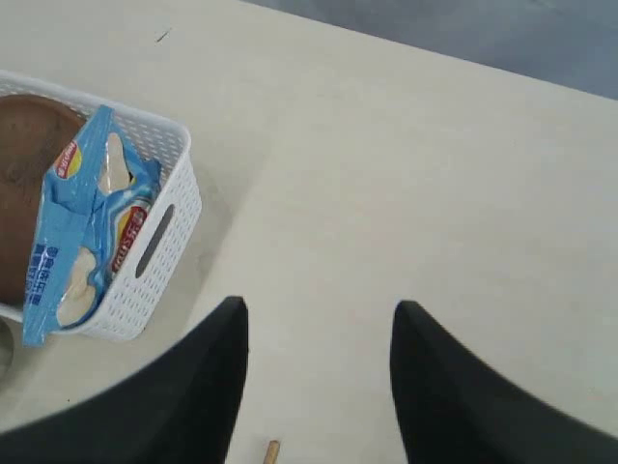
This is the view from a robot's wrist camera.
- Panning which way, right or left, would carry the basket @ (123, 313) out of view before it ever reaches the centre?
- Right.
- With the gripper at the image centre, which of its sides is more likely to bump the blue chip bag @ (99, 190), right or left?
- Left.
